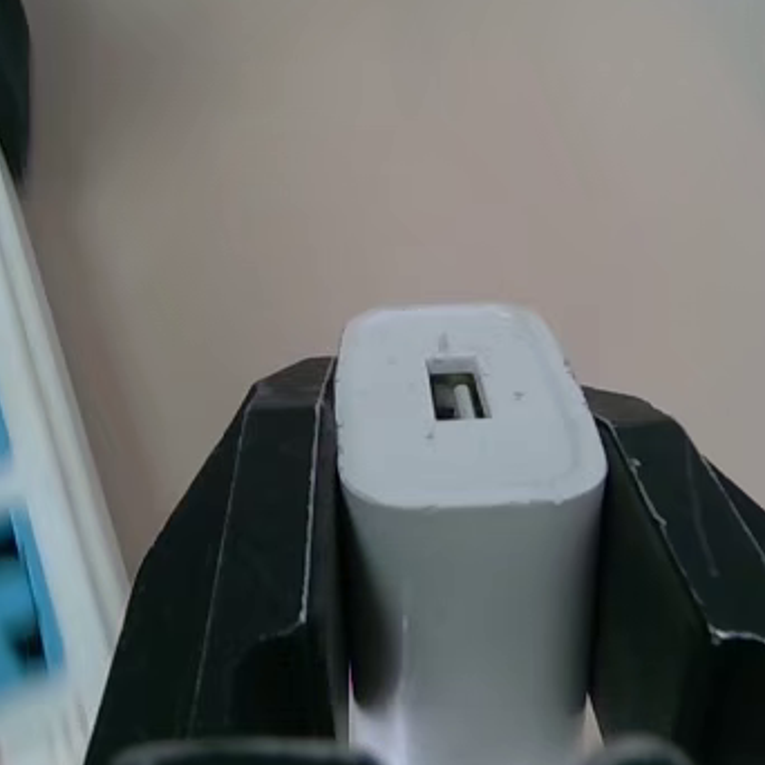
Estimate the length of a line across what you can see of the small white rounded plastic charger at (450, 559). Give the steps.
Physical size ≈ 2.0 cm
Opposite edges: (352, 561), (596, 557)
Size in the image = sqrt((596 - 352)^2 + (561 - 557)^2) = 244 px
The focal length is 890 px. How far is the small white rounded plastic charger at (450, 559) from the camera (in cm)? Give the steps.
Distance from the camera = focal length * physical size / size in the image = 890 * 2.0 / 244 = 7.3 cm
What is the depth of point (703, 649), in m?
0.060
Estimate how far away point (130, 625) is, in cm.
6.0
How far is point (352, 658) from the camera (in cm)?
7.7
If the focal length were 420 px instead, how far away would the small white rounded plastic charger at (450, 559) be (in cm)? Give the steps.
Distance from the camera = focal length * physical size / size in the image = 420 * 2.0 / 244 = 3.4 cm
